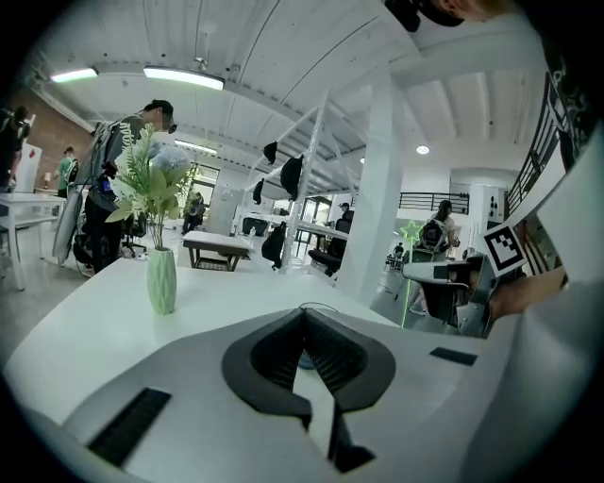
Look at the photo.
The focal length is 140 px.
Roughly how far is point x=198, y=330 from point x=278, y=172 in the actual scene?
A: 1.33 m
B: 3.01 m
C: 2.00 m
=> A: 1.33 m
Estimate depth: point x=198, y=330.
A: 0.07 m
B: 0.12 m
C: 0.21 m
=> C: 0.21 m
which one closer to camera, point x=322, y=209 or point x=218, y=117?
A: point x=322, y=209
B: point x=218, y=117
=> B: point x=218, y=117
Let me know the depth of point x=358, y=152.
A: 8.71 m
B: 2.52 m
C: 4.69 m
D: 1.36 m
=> D: 1.36 m
